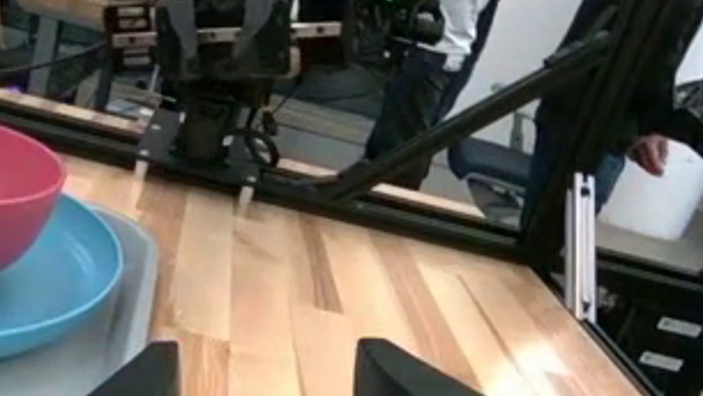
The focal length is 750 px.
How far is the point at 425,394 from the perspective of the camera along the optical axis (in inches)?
3.41

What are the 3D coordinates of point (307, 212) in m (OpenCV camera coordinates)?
(-0.052, 0.017, 0.835)

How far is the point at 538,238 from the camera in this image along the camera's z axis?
86.7cm

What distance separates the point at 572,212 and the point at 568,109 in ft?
0.361

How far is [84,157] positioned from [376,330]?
37.8 centimetres

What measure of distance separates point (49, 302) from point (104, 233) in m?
0.074

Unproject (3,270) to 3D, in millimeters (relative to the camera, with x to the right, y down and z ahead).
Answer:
(-207, 43, 415)

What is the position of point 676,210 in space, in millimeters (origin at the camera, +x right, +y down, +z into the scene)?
(1576, 75, 4065)

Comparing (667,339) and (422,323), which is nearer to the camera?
(422,323)

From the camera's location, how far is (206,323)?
52.4cm

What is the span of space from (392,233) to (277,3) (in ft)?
1.076

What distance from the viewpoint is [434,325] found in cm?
65.1

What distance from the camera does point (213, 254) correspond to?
64.6cm

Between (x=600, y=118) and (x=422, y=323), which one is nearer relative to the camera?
(x=422, y=323)

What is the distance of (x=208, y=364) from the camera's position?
0.474m

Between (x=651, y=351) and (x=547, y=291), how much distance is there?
18.2cm

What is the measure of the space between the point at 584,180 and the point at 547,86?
10.8 cm

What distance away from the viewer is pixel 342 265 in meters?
0.719

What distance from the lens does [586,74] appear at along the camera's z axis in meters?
0.827

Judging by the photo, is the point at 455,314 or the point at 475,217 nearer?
the point at 455,314

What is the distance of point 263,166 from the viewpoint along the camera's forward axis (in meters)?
0.802
